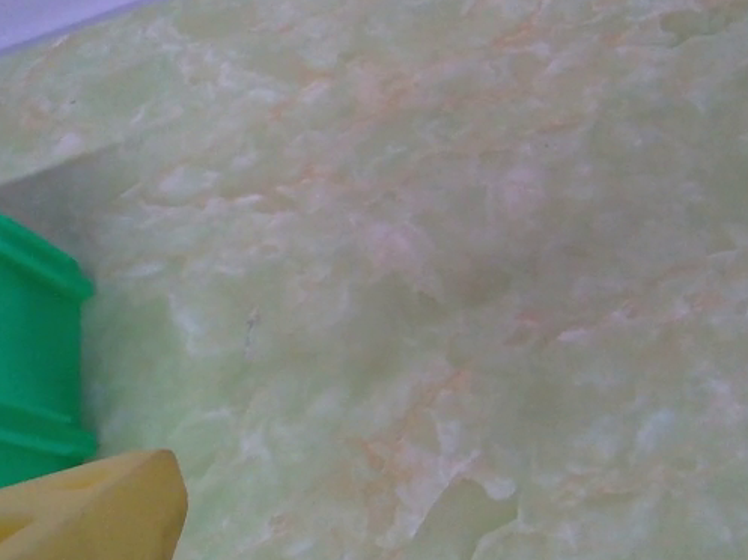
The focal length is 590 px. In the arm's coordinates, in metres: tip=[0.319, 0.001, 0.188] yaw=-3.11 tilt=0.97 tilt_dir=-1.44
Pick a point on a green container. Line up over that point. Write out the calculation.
Green container: pixel (23, 345)
Spot straight below the gripper: (537, 536)
Gap right in the image ≈ -0.228 m
Gap up in the image ≈ 0.082 m
Image right, in the arm's axes = (cos(yaw), sin(yaw)) = (cos(-3.11), sin(-3.11)) = (-1.000, -0.032)
Image up, in the arm's axes = (-sin(yaw), cos(yaw)) = (0.032, -1.000)
Move = gap right · image right + gap up · image up = -0.228 · (-1.000, -0.032) + 0.082 · (0.032, -1.000) = (0.231, -0.075) m
Goal = tip + move = (0.319, 0.001) + (0.231, -0.075) = (0.550, -0.074) m
Length of the move = √(0.231² + (-0.075)²) = 0.243 m
Already lined up (within 0.02 m)? 0.243 ≥ 0.02, so no
